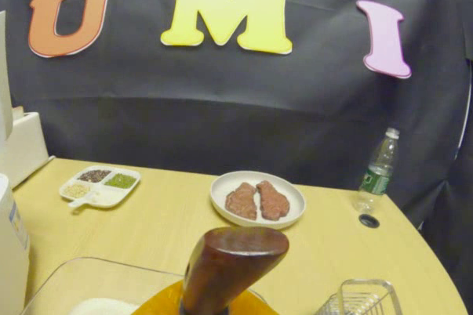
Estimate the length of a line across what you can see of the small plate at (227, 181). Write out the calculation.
Real size ≈ 20.4 cm
Opposite edges: (210, 194), (305, 204)
Size in pixels = √((305 − 210)² + (204 − 194)²) = 96 px
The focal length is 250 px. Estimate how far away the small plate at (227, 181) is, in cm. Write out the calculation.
Depth = focal length × real size ÷ size in pixels = 250 × 20.4 ÷ 96 = 53.1 cm
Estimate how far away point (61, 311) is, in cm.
24.9
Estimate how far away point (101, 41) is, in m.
0.56
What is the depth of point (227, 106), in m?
0.64
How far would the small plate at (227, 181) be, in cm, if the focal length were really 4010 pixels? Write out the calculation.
Depth = focal length × real size ÷ size in pixels = 4010 × 20.4 ÷ 96 = 852.1 cm
